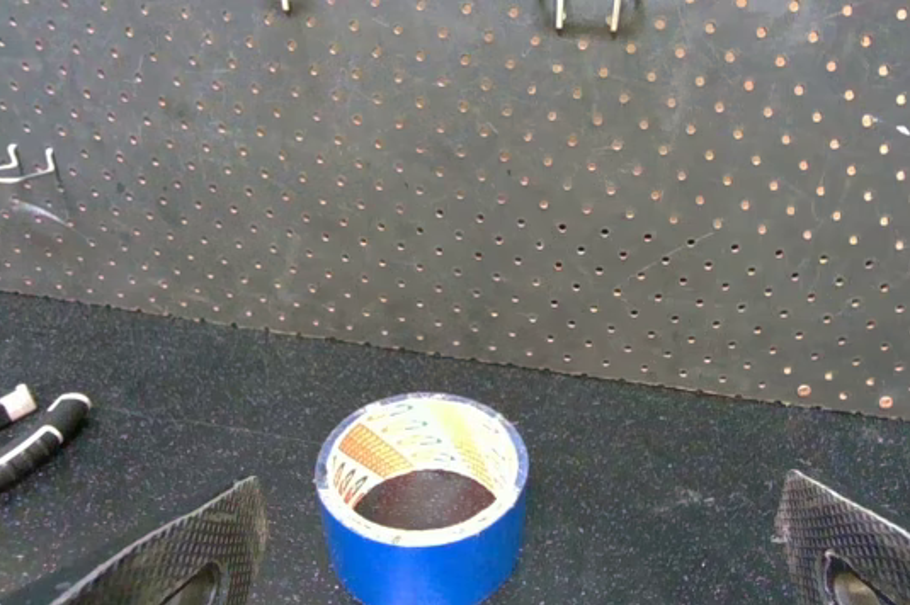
If I push the pegboard at 723,201 from its right side, will it move toward the centre or away from the centre of the photo?
Toward the centre.
If the pegboard at 723,201 were pushed to the left in the image, would it end up nearer the photo's centre?
Yes.
